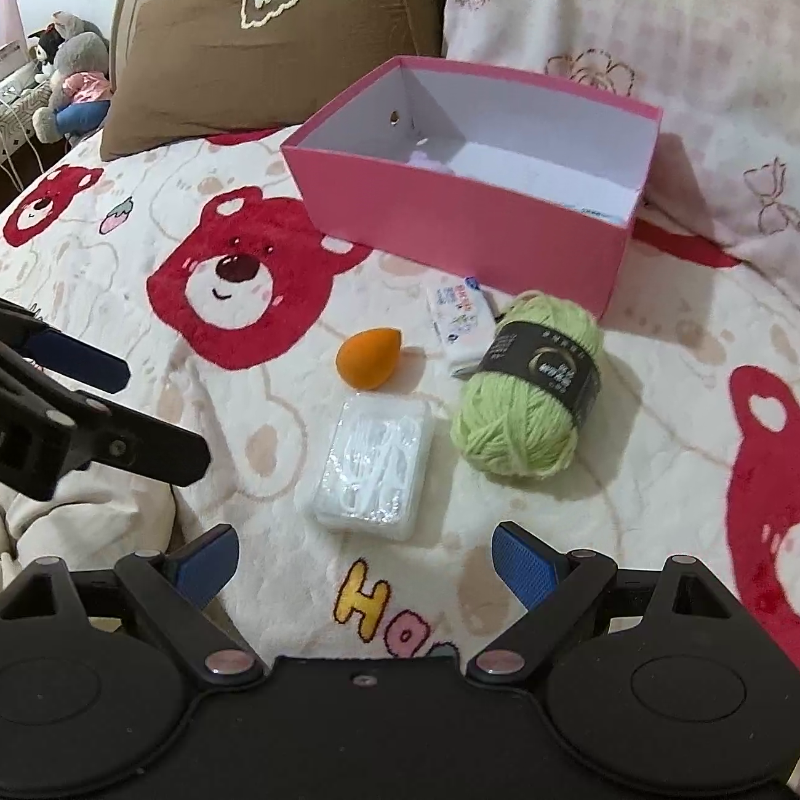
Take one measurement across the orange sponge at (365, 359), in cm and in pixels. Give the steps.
Physical size ≈ 4.5 cm
Edge pixels: (335, 359), (399, 359)
Size in pixels = 399 - 335 = 64 px
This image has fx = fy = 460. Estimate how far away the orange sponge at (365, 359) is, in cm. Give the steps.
Distance from the camera = focal length · physical size / size in pixels = 460 · 4.5 / 64 = 32.3 cm
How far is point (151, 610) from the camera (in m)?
0.07
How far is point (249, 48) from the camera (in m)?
0.45
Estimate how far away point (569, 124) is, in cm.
34.5
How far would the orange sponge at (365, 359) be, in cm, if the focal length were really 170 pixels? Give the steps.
Distance from the camera = focal length · physical size / size in pixels = 170 · 4.5 / 64 = 12.0 cm
